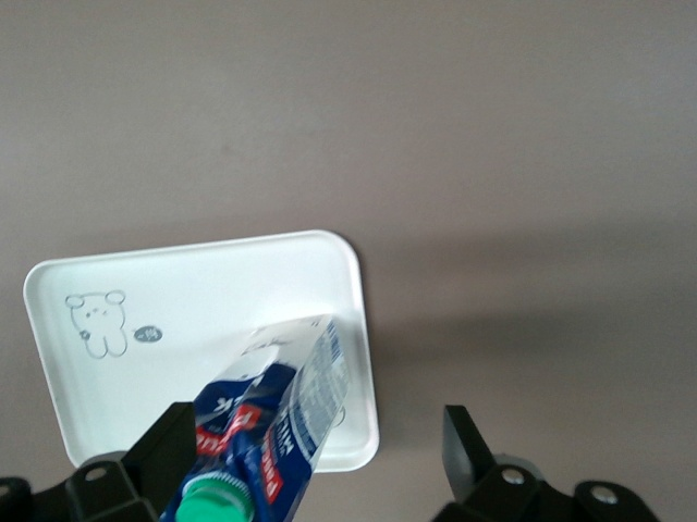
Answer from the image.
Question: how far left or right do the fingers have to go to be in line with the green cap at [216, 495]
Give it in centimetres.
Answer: 4.8 cm left

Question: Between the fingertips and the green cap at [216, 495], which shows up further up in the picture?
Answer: the fingertips

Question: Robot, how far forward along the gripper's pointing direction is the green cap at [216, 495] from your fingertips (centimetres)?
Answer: 1.3 cm

